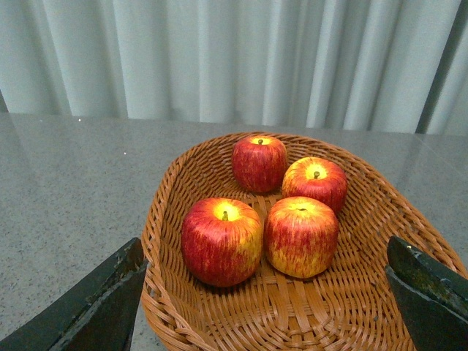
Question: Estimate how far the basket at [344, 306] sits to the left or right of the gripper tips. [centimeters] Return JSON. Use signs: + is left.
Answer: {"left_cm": -8.2}

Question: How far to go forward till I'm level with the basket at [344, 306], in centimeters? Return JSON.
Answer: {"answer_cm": 7.6}

